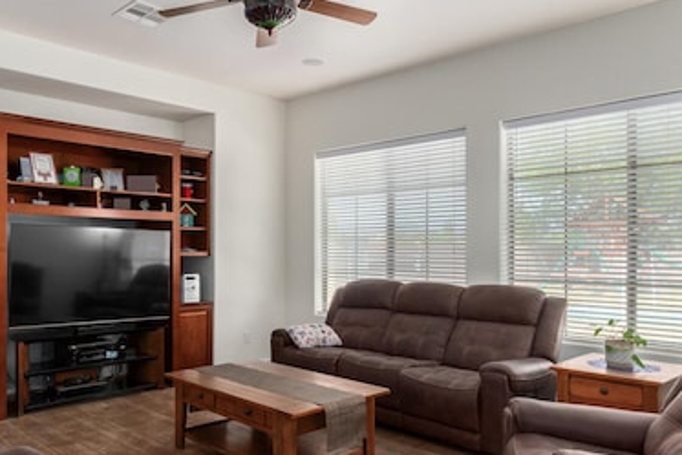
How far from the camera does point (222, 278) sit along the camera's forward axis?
228 inches

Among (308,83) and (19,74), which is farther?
(308,83)

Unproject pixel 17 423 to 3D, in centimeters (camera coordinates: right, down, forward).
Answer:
(-242, 146, 392)

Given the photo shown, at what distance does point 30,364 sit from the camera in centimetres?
436

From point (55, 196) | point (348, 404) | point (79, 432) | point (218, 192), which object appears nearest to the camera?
point (348, 404)

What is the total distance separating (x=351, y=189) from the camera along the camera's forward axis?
602 centimetres

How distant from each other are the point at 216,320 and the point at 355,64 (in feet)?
9.24

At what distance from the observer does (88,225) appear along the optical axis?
15.5 feet

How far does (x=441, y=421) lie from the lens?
3.71m

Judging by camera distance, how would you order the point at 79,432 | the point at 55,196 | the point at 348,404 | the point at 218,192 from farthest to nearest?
the point at 218,192 → the point at 55,196 → the point at 79,432 → the point at 348,404

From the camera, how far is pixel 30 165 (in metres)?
4.47

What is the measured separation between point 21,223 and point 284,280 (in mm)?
2971

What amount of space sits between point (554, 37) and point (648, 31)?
0.62 meters

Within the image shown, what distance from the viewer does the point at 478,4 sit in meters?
4.08

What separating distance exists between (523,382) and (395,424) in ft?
3.11

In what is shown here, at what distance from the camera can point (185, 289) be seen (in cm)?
554

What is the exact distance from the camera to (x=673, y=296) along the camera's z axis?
410cm

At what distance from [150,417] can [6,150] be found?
2347mm

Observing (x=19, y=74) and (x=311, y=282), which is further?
(x=311, y=282)

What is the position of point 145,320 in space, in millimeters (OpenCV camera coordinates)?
(-1799, 855, 5005)

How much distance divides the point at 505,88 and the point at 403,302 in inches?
75.1

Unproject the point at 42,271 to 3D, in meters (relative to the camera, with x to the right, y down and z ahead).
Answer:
(-2.40, 0.35, 4.32)

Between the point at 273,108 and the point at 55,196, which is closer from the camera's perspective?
the point at 55,196
